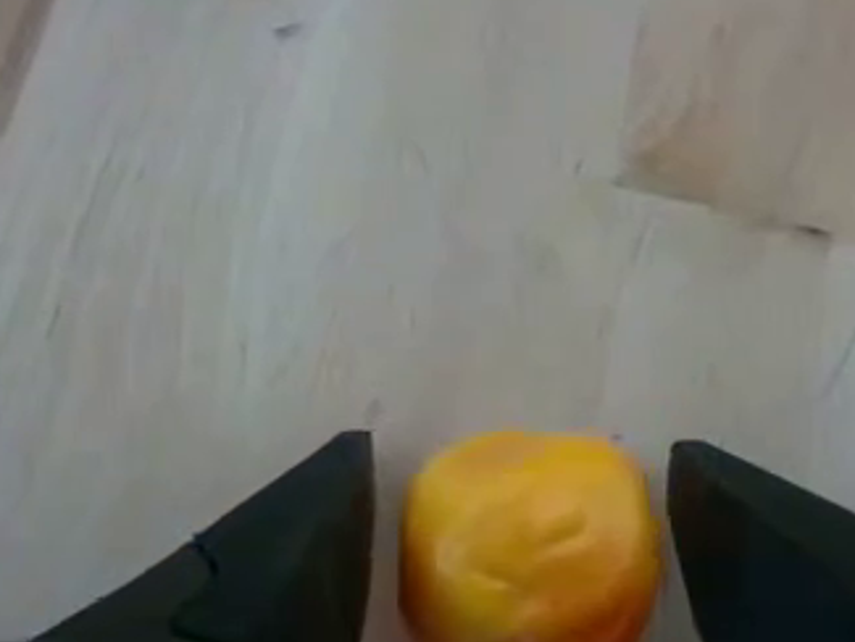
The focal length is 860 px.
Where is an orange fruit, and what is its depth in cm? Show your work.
Location: (524, 559)
Opposite edges: (400, 533), (653, 603)
Apparent size = sqrt((653 - 400)**2 + (603 - 533)**2) = 263 px
Physical size ~ 2.8 cm
Distance = focal length * physical size / apparent size = 860 * 2.8 / 263 = 9.2 cm
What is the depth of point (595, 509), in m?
0.089
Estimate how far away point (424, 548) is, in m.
0.090
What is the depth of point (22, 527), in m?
0.103
